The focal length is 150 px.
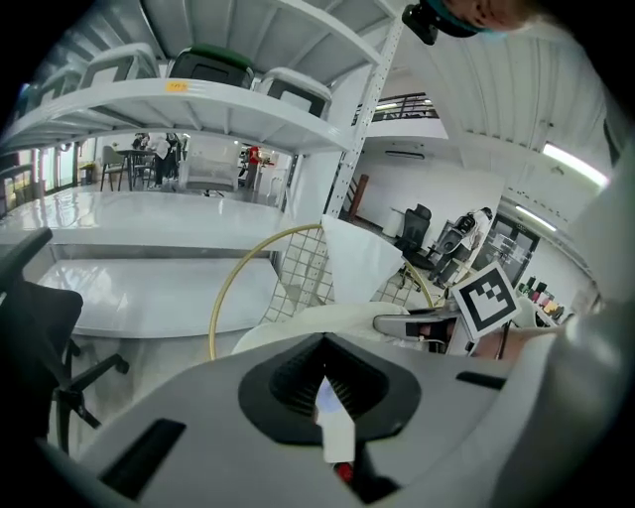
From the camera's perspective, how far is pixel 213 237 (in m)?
0.401

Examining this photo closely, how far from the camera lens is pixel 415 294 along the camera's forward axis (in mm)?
1822

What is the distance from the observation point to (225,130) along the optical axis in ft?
1.879

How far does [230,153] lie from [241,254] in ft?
2.926

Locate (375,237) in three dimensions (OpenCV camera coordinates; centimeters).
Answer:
(16.0, -5.6, 41.7)

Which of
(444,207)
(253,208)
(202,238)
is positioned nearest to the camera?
(202,238)

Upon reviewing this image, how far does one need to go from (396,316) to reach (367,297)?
208 mm

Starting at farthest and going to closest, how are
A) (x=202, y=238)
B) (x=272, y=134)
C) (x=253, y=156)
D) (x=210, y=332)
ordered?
1. (x=253, y=156)
2. (x=272, y=134)
3. (x=202, y=238)
4. (x=210, y=332)

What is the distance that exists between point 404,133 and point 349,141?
3.524 m

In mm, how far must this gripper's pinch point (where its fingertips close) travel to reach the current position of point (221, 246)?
456

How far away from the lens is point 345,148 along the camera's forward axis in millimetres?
457

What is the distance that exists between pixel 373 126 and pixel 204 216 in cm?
455.3

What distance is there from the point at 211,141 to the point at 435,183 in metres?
4.443

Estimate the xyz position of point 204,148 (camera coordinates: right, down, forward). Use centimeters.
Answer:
(-93.2, -88.2, 87.7)

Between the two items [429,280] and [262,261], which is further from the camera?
[429,280]

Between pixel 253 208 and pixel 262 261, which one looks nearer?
pixel 253 208

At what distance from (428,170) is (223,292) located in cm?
476.9

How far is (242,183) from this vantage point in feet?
14.058

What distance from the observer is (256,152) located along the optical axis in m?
3.575

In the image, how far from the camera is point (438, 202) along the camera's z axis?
3024mm

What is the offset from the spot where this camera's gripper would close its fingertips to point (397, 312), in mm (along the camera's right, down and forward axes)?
(122, 39, 119)

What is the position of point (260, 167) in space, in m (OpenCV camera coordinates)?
(-1.776, -2.685, 3.914)

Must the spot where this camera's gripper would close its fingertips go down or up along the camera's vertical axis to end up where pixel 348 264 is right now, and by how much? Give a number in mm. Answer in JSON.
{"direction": "up", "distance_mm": 33}

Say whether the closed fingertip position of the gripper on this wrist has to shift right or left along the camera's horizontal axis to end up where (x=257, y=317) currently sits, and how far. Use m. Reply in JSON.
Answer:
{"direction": "left", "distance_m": 0.320}

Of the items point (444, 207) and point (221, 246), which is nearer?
point (221, 246)

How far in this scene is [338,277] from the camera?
1.336 ft

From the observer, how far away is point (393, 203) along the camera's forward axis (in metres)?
4.008
